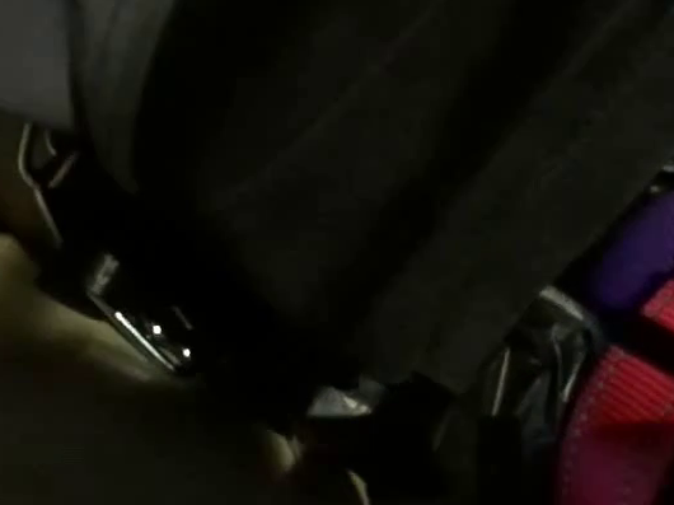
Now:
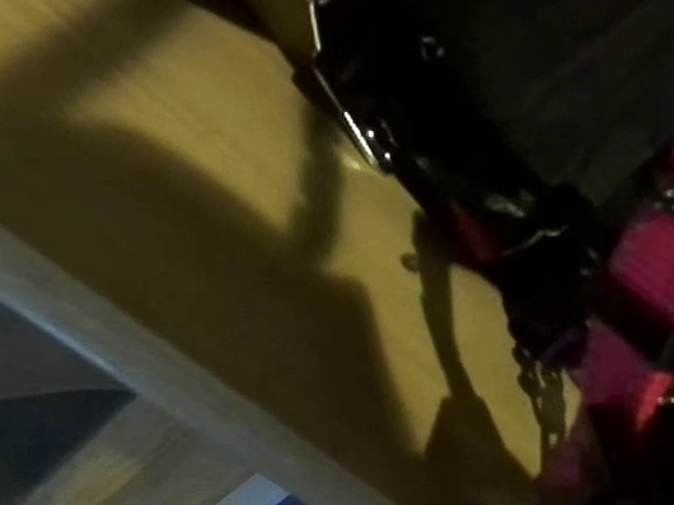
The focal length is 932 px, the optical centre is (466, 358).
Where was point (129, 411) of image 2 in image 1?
out of view
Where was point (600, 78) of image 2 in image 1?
[431, 249]
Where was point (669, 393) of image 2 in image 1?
on the gripper
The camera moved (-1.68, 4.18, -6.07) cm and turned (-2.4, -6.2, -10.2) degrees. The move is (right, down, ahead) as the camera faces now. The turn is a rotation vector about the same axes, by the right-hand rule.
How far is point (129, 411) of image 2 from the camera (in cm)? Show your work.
Same point in image 1: out of view, so can't triangulate
Depth by eye ≈ 134.0 cm
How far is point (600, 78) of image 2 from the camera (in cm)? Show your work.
Same point in image 1: (431, 249)
Lens distortion: small
Without the rotation = (431, 249) rotated by (2.4, 6.2, 10.2) degrees = (555, 213)
Shift in y = 213 - 78 = 135 px
Pixels from centre = 213 - 358 = -145 px
Depth = (focal length × move down - pixels from centre × move ahead) / shift = (932 × 4.18 - (-145) × (-6.07)) / 135 = (3895.76 - 880.15) / 135 = 3015.61 / 135 = 22.3 cm
